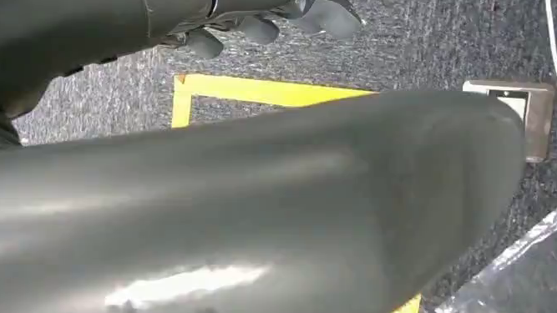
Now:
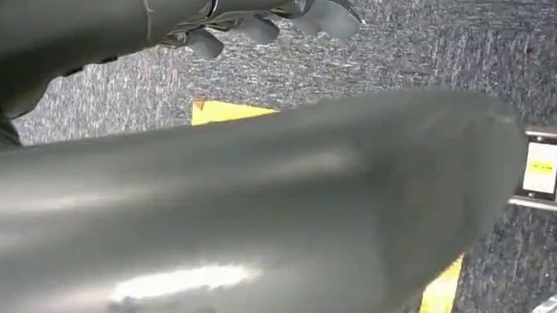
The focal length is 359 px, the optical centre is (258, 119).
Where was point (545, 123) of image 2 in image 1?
[511, 77]
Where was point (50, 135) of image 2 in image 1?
[34, 117]
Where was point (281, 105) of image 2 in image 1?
[260, 74]
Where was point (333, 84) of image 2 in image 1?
[310, 51]
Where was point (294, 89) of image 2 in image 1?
[272, 58]
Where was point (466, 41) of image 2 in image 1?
[436, 2]
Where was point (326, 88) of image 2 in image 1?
[303, 55]
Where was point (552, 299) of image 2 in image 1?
[518, 242]
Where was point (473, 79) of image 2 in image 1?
[444, 39]
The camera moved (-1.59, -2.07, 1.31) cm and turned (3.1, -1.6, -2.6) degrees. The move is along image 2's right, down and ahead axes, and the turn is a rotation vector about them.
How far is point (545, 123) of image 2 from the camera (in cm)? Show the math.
Same point in image 1: (511, 77)
Lens distortion: small
Corrected for the turn = (511, 77) rotated by (-3.1, 1.6, 2.6) degrees = (526, 108)
Disparity in x = 526 - 545 = -19 px
Pixels from centre = 526 - 258 = 268 px
Depth = (focal length × move right - pixels from centre × move ahead) / disparity = (359 × (-1.59) - 268 × 1.31) / (-19) = (-570.81 - 351.08) / (-19) = -921.89 / (-19) = 48.5 cm
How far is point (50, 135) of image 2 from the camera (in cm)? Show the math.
Same point in image 1: (34, 117)
Lens distortion: small
Corrected for the turn = (34, 117) rotated by (-3.1, 1.6, 2.6) degrees = (47, 127)
Disparity in y = 127 - 135 = -8 px, too small to triangulate
Depth ≈ 93.7 cm
